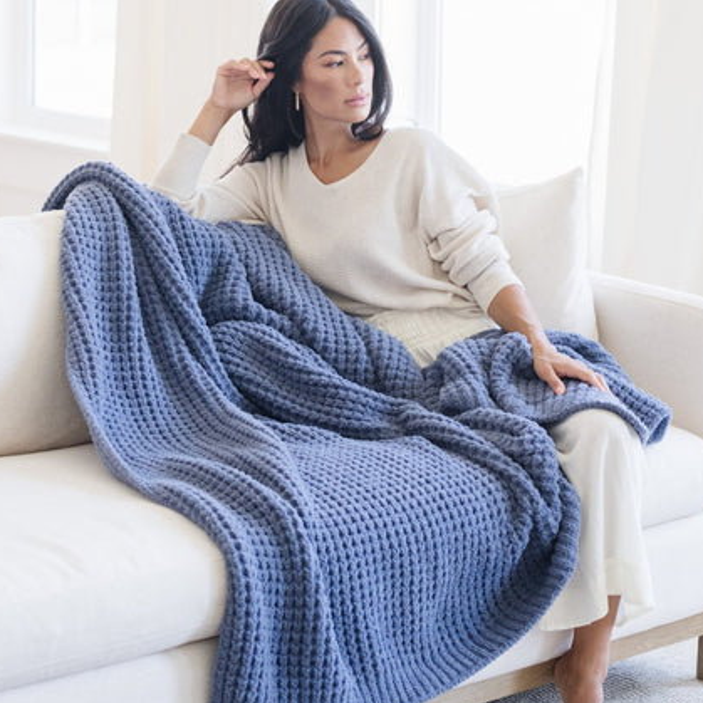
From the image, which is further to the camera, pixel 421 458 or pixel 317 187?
pixel 317 187

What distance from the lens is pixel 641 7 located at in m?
3.22

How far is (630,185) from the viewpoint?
328 centimetres

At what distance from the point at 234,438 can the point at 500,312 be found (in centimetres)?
57

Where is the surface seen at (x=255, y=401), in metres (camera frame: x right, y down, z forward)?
(-0.15, 0.08, 2.38)

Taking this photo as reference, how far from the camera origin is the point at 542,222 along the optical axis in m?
2.70

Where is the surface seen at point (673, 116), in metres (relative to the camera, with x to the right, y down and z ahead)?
(0.66, -0.48, 3.19)

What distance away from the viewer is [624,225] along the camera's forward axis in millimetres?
3301

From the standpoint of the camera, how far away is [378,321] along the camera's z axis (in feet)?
8.59

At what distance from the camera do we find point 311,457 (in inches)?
85.5

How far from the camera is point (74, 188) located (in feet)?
8.14

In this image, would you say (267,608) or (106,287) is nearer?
(267,608)

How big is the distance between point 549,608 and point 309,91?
3.25 ft

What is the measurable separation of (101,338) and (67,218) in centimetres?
21

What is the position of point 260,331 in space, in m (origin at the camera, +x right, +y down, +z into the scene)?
(-0.14, -0.03, 2.41)

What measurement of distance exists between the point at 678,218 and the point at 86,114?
7.52ft

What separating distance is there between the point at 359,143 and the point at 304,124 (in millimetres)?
112

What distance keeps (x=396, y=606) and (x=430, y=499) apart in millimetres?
150

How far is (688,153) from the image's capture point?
3.19 m

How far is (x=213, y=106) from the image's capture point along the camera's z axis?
270 cm

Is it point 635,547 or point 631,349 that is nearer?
point 635,547
